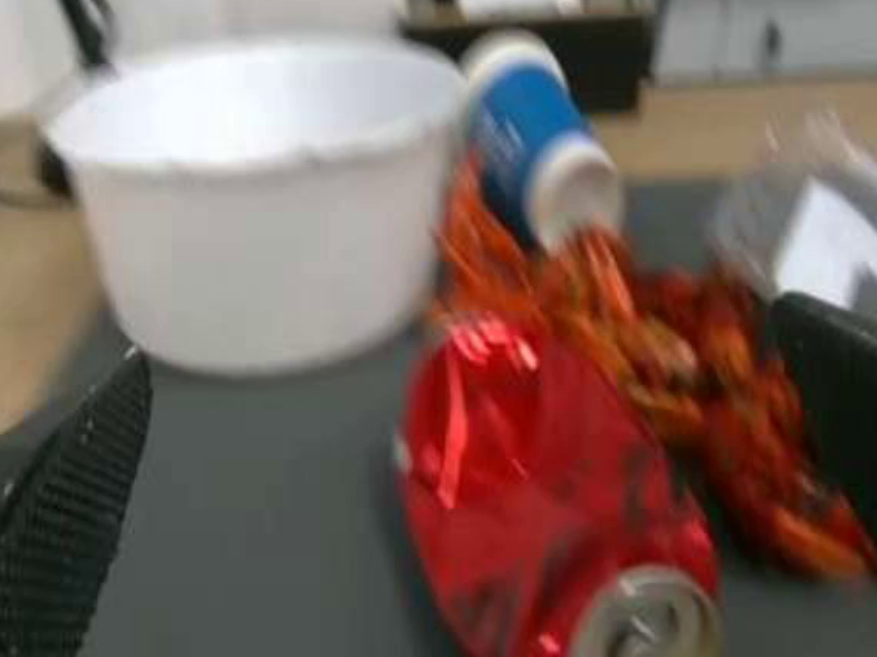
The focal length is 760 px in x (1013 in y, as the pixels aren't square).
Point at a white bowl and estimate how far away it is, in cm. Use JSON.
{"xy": [252, 183], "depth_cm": 32.7}
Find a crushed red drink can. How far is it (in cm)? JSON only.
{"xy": [557, 523], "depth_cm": 23.6}
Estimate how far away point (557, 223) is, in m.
0.442
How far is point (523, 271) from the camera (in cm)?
40.8
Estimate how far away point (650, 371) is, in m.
0.320
